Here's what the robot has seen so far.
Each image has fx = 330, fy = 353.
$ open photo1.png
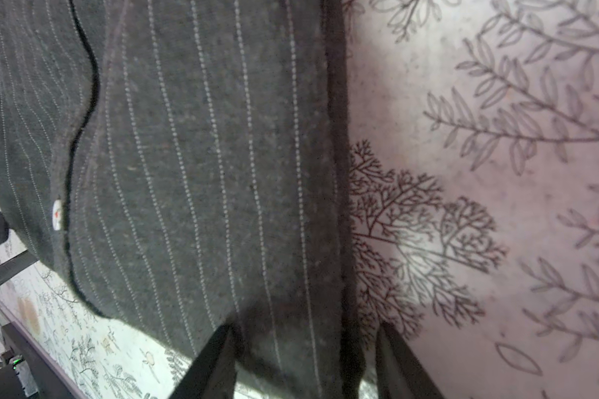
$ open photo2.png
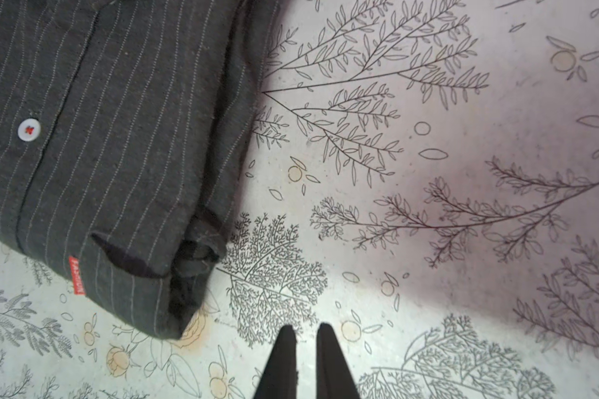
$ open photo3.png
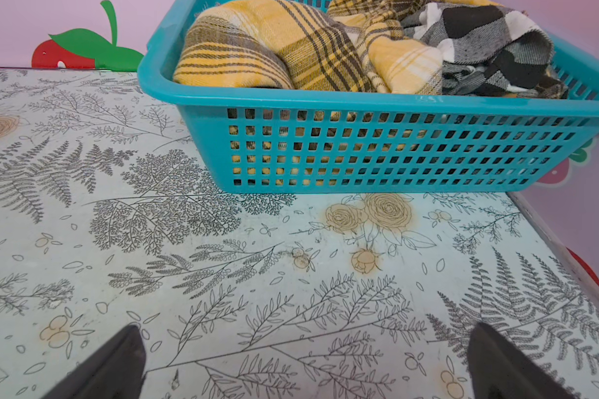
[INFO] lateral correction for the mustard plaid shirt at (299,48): 2 mm to the left
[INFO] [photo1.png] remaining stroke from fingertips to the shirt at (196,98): 17 mm
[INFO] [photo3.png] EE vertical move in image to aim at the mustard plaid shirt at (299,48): up
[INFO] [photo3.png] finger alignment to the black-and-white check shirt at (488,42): 138 mm to the right, then 48 mm up
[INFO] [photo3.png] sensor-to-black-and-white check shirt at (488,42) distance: 245 mm
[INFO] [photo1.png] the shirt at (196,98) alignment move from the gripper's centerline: 25 mm to the left, then 63 mm up
